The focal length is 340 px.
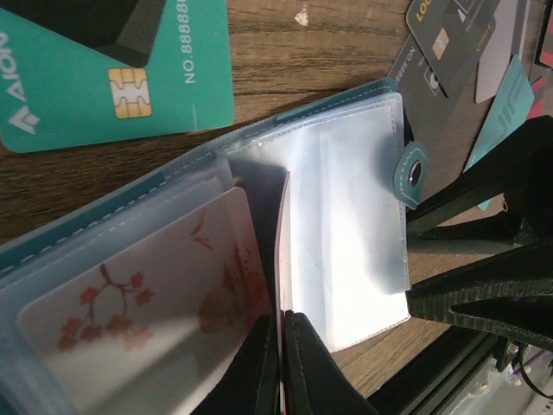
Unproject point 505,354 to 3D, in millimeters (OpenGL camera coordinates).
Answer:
(242, -155, -359)

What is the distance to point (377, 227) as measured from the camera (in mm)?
130

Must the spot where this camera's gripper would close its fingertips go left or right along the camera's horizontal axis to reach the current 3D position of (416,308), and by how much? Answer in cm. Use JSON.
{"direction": "right", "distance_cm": 5.2}

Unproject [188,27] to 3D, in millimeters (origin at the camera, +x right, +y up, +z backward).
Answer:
(-22, 45, -83)

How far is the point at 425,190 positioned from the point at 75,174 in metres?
0.16

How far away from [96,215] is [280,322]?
5.2 cm

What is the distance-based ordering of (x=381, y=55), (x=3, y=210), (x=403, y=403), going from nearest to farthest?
(x=3, y=210) → (x=381, y=55) → (x=403, y=403)

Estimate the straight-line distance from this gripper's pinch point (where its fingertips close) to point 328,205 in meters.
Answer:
0.05

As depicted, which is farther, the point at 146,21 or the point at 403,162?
the point at 403,162

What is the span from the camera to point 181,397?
0.302 feet

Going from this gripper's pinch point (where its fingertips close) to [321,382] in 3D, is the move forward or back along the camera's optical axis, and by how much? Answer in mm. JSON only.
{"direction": "back", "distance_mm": 38}

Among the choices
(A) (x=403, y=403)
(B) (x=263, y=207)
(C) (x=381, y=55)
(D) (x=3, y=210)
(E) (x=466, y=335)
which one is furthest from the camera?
(E) (x=466, y=335)

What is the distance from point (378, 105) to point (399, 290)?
3.01 inches

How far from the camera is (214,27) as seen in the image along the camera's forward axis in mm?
87

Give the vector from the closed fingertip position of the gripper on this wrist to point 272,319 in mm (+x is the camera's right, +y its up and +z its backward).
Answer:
(-2, 7, 9)

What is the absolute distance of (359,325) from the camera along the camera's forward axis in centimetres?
13.9

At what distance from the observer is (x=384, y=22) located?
0.12 meters

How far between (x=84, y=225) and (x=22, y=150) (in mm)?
20

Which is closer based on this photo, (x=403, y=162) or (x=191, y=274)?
(x=191, y=274)

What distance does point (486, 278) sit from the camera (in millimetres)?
114

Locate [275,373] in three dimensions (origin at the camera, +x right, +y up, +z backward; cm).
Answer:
(-0.1, -3.3, -6.8)

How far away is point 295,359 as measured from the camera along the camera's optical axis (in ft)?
0.22

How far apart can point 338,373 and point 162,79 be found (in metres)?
0.08

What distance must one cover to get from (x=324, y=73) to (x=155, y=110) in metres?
0.06

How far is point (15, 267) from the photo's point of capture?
7.1 centimetres

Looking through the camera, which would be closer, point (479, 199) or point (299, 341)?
point (299, 341)

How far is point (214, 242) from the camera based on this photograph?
91 mm
